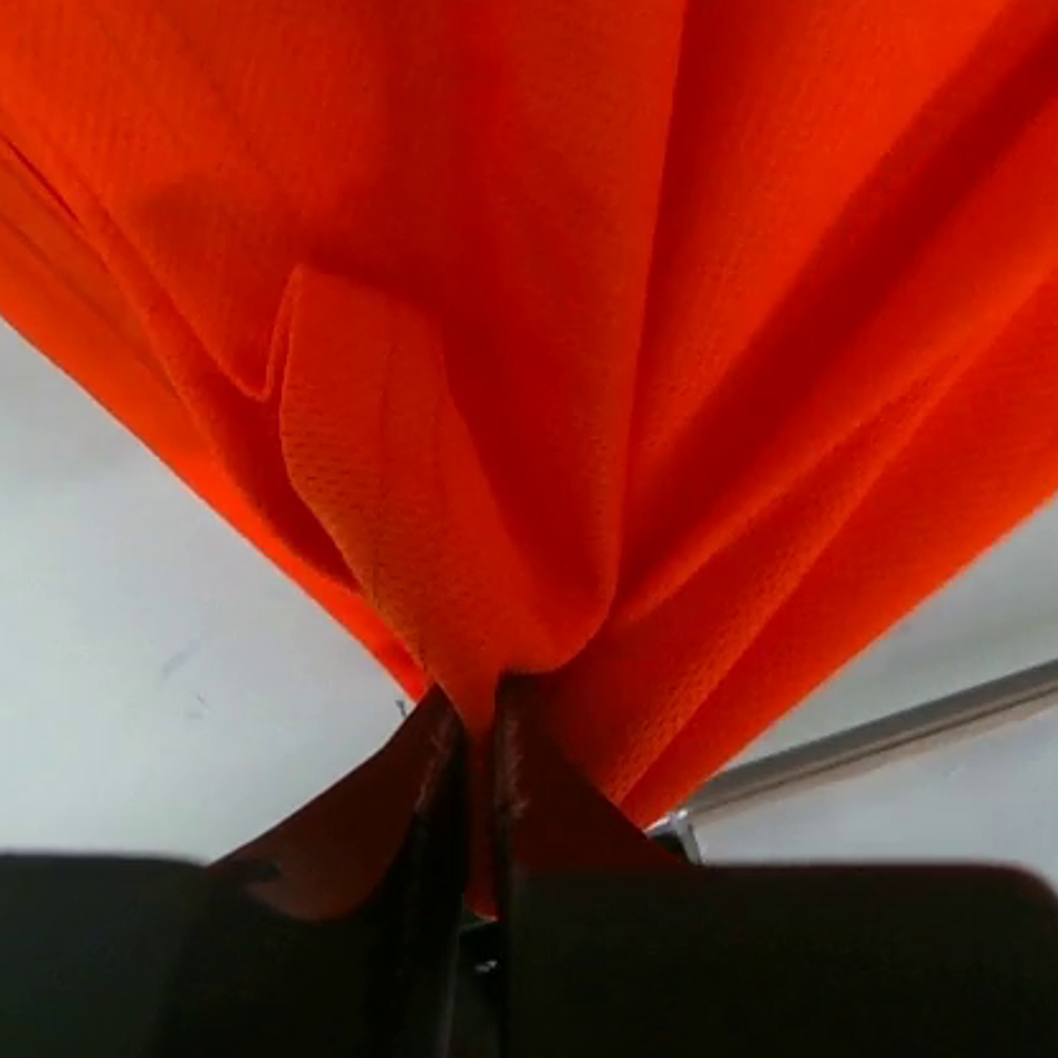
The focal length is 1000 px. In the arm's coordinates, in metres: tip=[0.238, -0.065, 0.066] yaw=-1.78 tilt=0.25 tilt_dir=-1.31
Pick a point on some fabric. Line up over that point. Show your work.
Fabric: pixel (475, 407)
Spot straight below the gripper: (428, 448)
Offset right in the image ≈ 0.005 m
Offset up in the image ≈ 0.026 m
Image right, in the arm's axes = (cos(yaw), sin(yaw)) = (cos(-1.78), sin(-1.78)) = (-0.208, -0.978)
Image up, in the arm's axes = (-sin(yaw), cos(yaw)) = (0.978, -0.208)
Move = offset right × image right + offset up × image up = 0.005 × (-0.208, -0.978) + 0.026 × (0.978, -0.208) = (0.024, -0.010) m
Target = tip + move = (0.238, -0.065) + (0.024, -0.010) = (0.262, -0.075) m
Length of the move = √(0.024² + (-0.010)²) = 0.026 m
Lined up already (within 0.02 m)? 0.026 ≥ 0.02, so no
